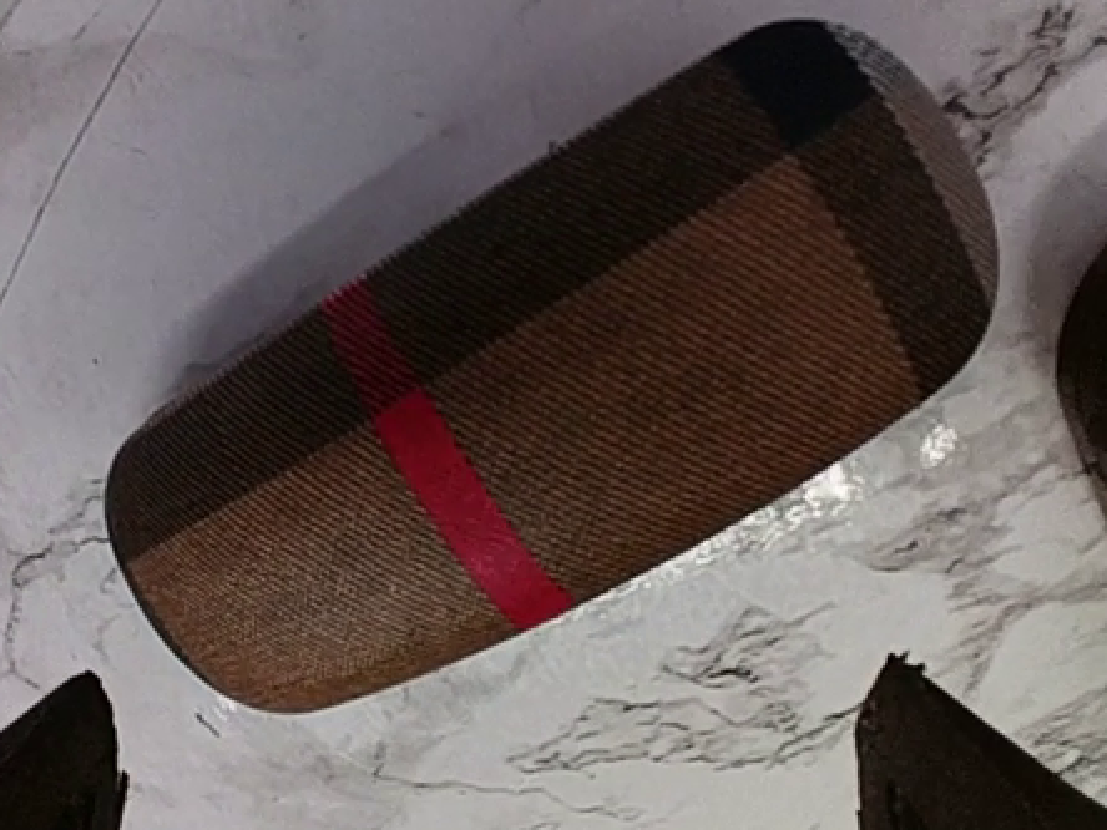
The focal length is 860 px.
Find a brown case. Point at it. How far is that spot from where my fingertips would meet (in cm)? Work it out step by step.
Where the fingertips would meet: at (490, 738), depth ≈ 9.4 cm
Brown case: at (686, 310), depth ≈ 11.1 cm
Ahead = object depth − fingertip depth = 11.1 − 9.4 = 1.7 cm
Right of the fingertips ≈ 2.6 cm
Down from the fingertips ≈ -5.1 cm
Straight-line distance = √(ahead² + right² + down²) = √(1.7² + 2.6² + (-5.1)²) = 6.0 cm
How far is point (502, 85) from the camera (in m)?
0.145
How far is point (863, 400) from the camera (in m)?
0.112
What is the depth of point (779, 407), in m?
0.111
